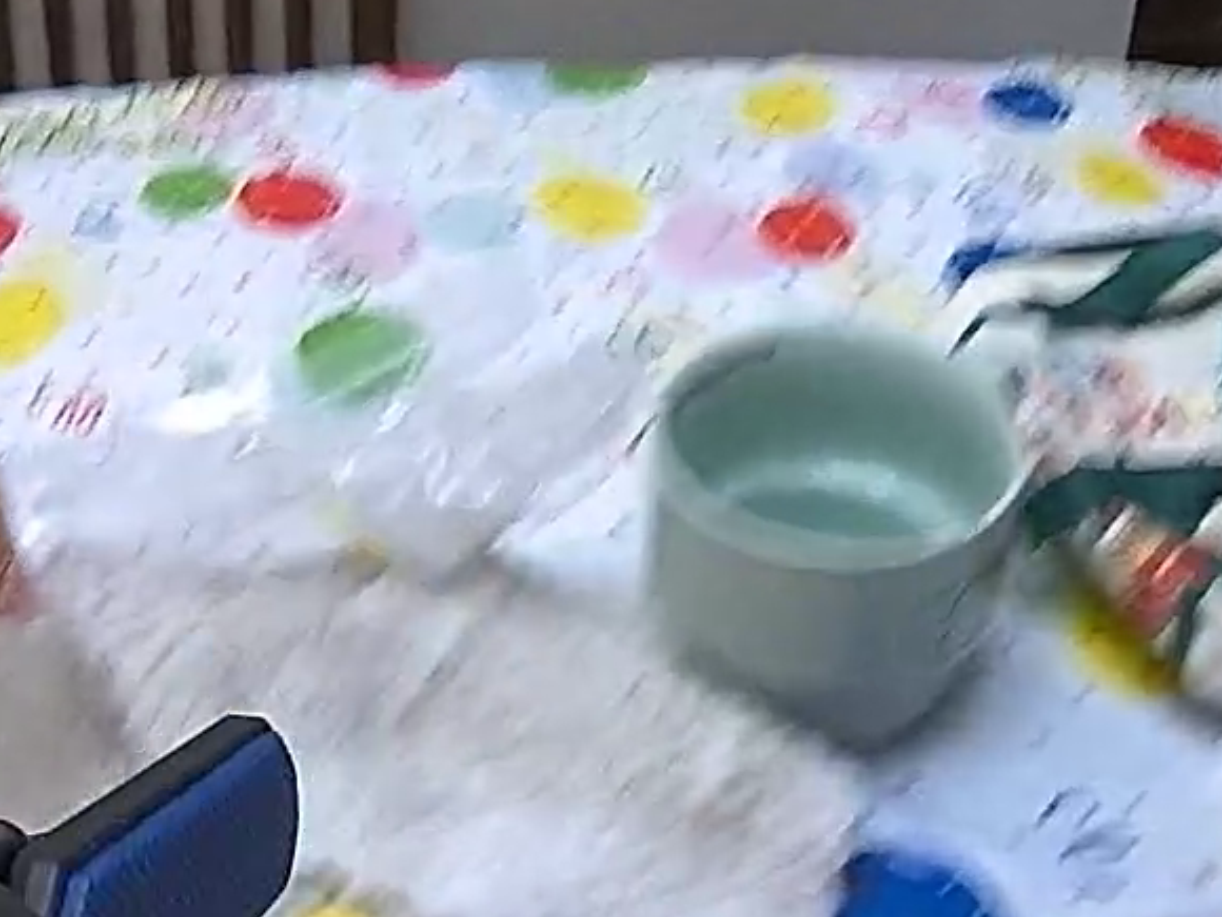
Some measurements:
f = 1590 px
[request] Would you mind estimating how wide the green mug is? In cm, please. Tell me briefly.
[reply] I'd put it at 8.0cm.
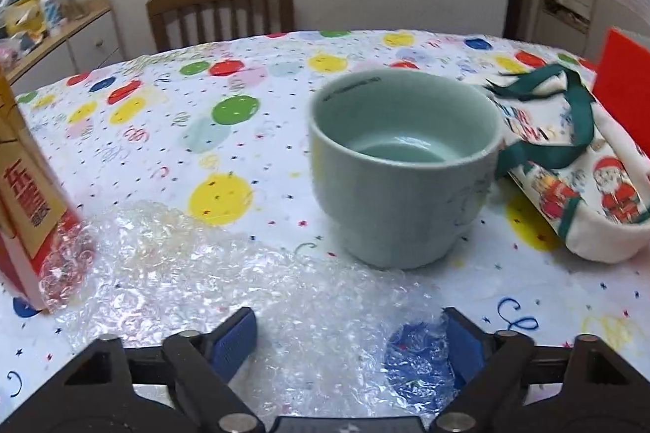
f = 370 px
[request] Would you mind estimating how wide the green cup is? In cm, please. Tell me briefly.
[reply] I'd put it at 7.6cm.
